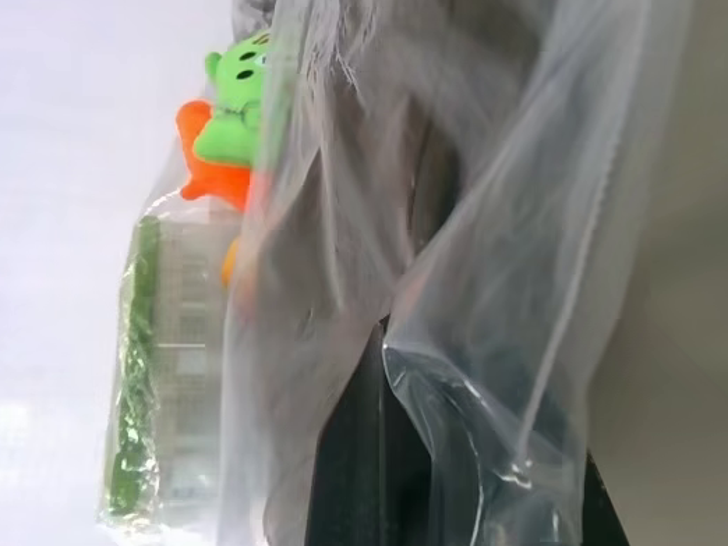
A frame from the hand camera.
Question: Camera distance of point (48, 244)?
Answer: That's 57.6 centimetres.

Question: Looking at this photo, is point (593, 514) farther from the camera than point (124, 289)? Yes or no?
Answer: No.

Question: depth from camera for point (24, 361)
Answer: Around 54.1 centimetres.

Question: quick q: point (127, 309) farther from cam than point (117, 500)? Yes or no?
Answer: Yes.

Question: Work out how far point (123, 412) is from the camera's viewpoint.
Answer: I'd say 30.9 centimetres.

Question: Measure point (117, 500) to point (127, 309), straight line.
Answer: Close to 11.3 centimetres.

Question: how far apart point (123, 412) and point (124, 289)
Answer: I get 8.4 centimetres.

